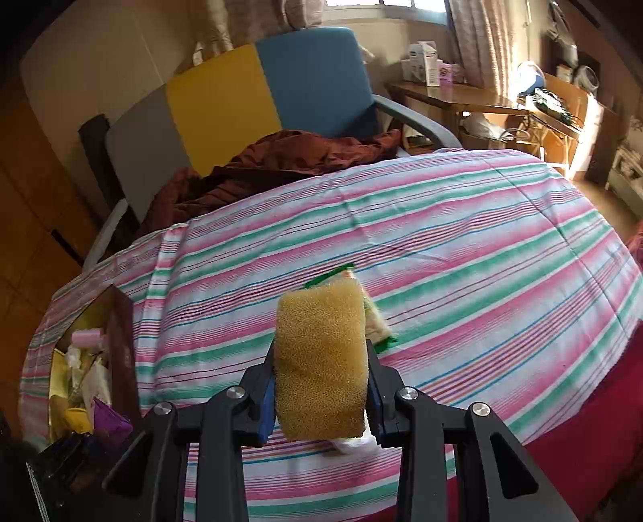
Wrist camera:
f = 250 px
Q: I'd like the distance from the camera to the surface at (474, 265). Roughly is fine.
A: Around 0.26 m.
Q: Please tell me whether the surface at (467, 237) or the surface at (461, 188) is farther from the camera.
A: I think the surface at (461, 188).
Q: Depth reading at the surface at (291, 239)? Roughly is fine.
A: The surface at (291, 239) sits about 0.35 m away.
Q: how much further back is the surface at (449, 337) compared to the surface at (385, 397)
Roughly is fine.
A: Around 0.14 m deeper.
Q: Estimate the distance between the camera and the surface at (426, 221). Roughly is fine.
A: 0.32 m from the camera.
